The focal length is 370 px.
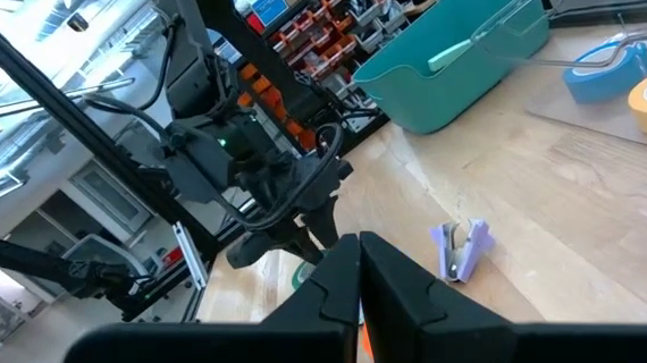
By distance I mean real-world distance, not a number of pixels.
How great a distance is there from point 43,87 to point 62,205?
4703 mm

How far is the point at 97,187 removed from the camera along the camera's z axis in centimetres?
460.3

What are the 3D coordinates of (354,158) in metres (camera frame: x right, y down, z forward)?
(0.058, -0.043, 0.694)

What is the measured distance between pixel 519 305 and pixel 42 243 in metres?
5.368

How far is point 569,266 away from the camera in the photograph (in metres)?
0.253

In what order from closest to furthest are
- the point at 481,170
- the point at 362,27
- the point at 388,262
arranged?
the point at 388,262 < the point at 481,170 < the point at 362,27

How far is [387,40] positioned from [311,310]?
2.341 meters

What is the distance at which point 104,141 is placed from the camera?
0.695m

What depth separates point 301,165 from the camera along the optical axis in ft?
1.364

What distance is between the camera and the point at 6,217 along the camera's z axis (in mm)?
4217

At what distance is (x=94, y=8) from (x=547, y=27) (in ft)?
15.469

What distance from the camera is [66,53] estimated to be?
12.877ft

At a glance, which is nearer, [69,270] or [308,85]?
[308,85]

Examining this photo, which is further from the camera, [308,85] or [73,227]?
[73,227]

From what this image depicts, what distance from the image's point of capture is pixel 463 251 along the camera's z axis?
0.305 meters

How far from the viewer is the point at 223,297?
599 mm

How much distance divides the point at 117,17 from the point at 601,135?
15.701ft

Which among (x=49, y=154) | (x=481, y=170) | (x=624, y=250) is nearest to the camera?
(x=624, y=250)

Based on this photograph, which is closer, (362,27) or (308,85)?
(308,85)

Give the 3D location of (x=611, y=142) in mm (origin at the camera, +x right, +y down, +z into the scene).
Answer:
(244, -33, 311)

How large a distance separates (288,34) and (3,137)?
12.792 ft

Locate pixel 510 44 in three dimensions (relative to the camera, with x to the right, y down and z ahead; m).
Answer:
(0.255, -0.187, 0.503)

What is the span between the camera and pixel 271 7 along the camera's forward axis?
2.269 meters
